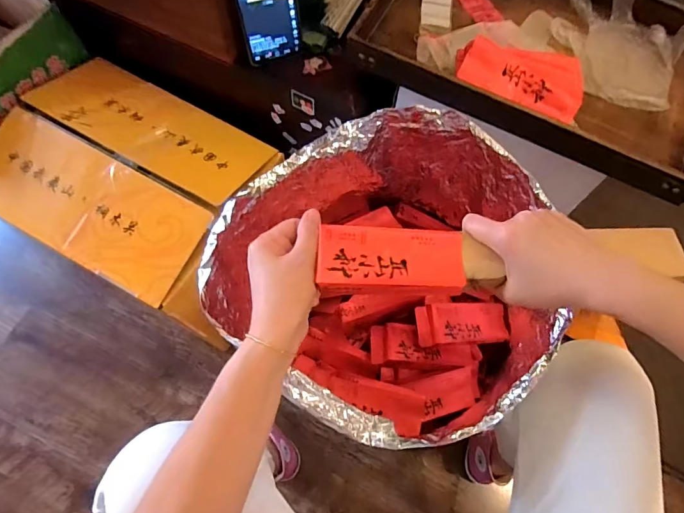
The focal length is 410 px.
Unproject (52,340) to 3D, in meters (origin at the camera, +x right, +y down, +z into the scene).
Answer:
(-0.569, 0.171, 0.854)

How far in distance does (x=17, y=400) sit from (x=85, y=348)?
136mm

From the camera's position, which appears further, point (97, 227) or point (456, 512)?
point (456, 512)

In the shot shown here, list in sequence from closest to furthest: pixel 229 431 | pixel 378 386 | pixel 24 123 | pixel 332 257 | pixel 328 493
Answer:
pixel 229 431 → pixel 332 257 → pixel 378 386 → pixel 24 123 → pixel 328 493

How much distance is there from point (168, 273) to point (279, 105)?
295 millimetres

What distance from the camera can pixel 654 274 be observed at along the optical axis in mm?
293

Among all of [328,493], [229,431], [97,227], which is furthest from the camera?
[328,493]

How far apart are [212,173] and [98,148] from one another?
0.163m

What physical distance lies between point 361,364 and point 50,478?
646 mm

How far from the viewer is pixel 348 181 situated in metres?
0.555

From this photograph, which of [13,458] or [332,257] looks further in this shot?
[13,458]

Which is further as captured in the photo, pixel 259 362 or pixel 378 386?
pixel 378 386

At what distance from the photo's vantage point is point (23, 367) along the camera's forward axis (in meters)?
0.827

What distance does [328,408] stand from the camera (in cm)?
37.2

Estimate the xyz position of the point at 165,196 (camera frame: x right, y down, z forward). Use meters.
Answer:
(-0.248, -0.082, 0.616)

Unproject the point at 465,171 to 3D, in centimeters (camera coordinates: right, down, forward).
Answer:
(16.4, -10.9, 53.4)

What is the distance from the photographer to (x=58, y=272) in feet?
3.034

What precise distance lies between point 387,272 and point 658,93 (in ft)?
1.678

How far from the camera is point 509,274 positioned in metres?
0.327

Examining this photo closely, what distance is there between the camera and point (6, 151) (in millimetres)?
669

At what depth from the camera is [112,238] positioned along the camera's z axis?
0.603 m

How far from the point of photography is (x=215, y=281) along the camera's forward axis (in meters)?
0.427

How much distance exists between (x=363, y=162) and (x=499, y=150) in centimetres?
16.5
